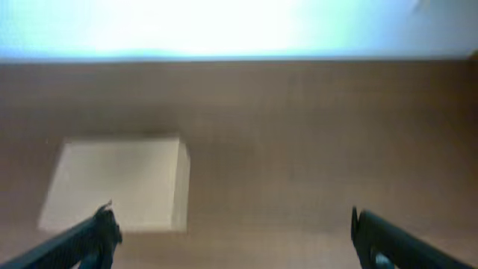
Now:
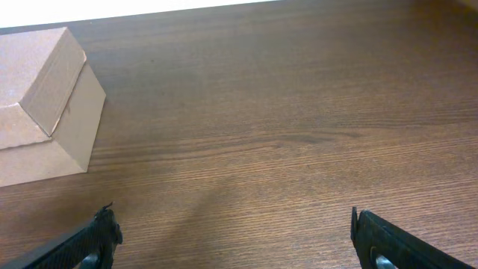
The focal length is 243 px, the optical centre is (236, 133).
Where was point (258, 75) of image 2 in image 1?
[301, 158]
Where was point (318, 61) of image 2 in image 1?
[349, 150]
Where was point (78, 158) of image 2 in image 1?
[183, 223]
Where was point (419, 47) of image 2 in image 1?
[437, 147]
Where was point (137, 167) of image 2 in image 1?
[216, 231]
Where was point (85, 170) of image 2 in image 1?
[185, 228]
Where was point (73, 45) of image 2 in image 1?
[181, 150]
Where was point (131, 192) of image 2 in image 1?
[213, 249]
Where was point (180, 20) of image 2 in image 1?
[242, 74]
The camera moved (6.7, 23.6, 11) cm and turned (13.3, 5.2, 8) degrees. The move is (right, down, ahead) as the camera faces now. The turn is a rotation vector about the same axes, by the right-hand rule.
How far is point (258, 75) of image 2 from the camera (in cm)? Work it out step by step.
Match in image 1: (301, 158)
Lens distortion: small
Corrected for the turn = (301, 158) rotated by (-13.3, -5.2, -8) degrees = (287, 208)
Disparity in y = 208 − 75 = 133 px
Pixels from centre = 208 − 133 = 75 px
Depth = (focal length × move down − pixels from centre × move ahead) ÷ disparity = (243 × 23.6 − 75 × 11) ÷ 133 = (5734.8 − 825) ÷ 133 = 4909.8 ÷ 133 = 36.9 cm
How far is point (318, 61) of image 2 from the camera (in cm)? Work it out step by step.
Match in image 1: (349, 150)
Lens distortion: small
Corrected for the turn = (349, 150) rotated by (-13.3, -5.2, -8) degrees = (332, 192)
Disparity in y = 192 − 61 = 131 px
Pixels from centre = 192 − 133 = 59 px
Depth = (focal length × move down − pixels from centre × move ahead) ÷ disparity = (243 × 23.6 − 59 × 11) ÷ 131 = (5734.8 − 649) ÷ 131 = 5085.8 ÷ 131 = 38.8 cm
